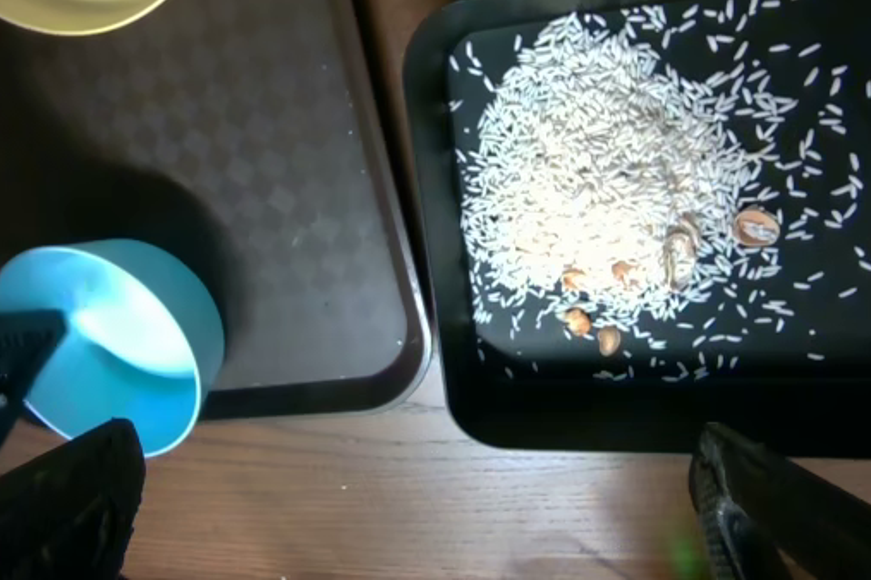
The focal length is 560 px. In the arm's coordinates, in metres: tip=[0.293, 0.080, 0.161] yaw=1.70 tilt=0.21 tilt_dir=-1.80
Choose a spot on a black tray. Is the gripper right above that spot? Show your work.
Black tray: at (863, 405)
Going straight down, the gripper lands at: (486, 217)
Gap right in the image ≈ 0.168 m
Gap up in the image ≈ -0.072 m
Image right, in the arm's axes = (cos(yaw), sin(yaw)) = (cos(1.70), sin(1.70)) = (-0.129, 0.992)
Image up, in the arm's axes = (-sin(yaw), cos(yaw)) = (-0.992, -0.129)
Move = gap right × image right + gap up × image up = 0.168 × (-0.129, 0.992) + (-0.072) × (-0.992, -0.129) = (0.050, 0.176) m
New position = tip + move = (0.293, 0.080) + (0.050, 0.176) = (0.343, 0.256) m
Distance to move = √(0.050² + 0.176²) = 0.183 m
Lined up (within 0.02 m)? 0.183 ≥ 0.02, so no
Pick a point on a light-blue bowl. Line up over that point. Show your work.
Light-blue bowl: at (136, 359)
Going straight down, the gripper lands at: (486, 217)
Gap right in the image ≈ -0.194 m
Gap up in the image ≈ -0.095 m
Image right, in the arm's axes = (cos(yaw), sin(yaw)) = (cos(1.70), sin(1.70)) = (-0.129, 0.992)
Image up, in the arm's axes = (-sin(yaw), cos(yaw)) = (-0.992, -0.129)
Move = gap right × image right + gap up × image up = -0.194 × (-0.129, 0.992) + (-0.095) × (-0.992, -0.129) = (0.119, -0.180) m
New position = tip + move = (0.293, 0.080) + (0.119, -0.180) = (0.412, -0.100) m
Distance to move = √(0.119² + (-0.180)²) = 0.216 m
Lined up already (within 0.02 m)? 0.216 ≥ 0.02, so no
